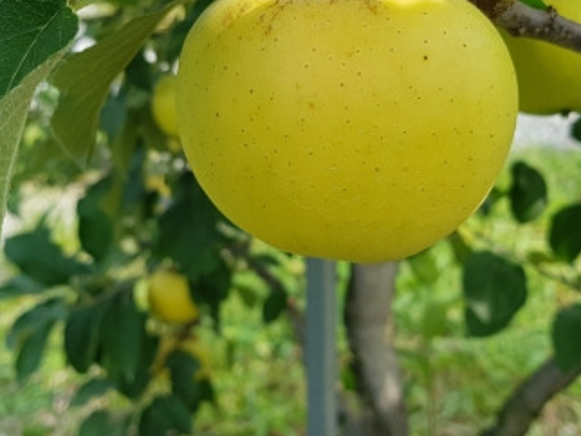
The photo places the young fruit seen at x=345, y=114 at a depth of 13.3 inches.
